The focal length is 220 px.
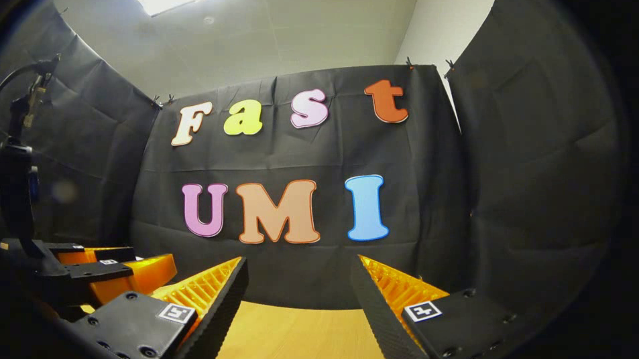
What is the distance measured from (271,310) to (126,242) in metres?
1.095

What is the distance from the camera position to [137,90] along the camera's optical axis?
1.046m

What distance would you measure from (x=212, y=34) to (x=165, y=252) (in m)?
2.403

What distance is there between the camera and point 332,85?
1069 millimetres

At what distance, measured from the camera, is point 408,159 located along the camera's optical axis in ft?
2.903

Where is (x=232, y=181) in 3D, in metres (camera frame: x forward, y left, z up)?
(0.986, 0.409, -0.012)

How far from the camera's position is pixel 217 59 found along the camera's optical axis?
2109mm

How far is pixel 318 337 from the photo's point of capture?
0.520 metres

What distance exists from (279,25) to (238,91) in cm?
131.1

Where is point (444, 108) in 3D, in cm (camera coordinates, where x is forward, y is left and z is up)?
(94.5, -65.0, 40.0)

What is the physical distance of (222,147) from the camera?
3.499 ft

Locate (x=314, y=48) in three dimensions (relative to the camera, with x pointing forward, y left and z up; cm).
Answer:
(212.0, 0.3, 169.6)

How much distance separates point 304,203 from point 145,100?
146.4 cm

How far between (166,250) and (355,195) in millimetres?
1036

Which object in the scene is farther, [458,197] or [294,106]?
[294,106]

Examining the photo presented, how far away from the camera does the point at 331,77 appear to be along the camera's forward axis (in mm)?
1092

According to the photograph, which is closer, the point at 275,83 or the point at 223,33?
the point at 275,83

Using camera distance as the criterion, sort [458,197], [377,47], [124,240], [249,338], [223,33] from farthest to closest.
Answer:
[377,47], [223,33], [124,240], [458,197], [249,338]

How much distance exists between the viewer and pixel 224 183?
0.992 metres

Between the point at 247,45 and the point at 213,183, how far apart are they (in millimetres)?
2010

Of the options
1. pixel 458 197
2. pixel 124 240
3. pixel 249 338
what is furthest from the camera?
pixel 124 240

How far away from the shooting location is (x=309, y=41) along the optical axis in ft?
6.587

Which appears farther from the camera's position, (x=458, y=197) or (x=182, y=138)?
(x=182, y=138)
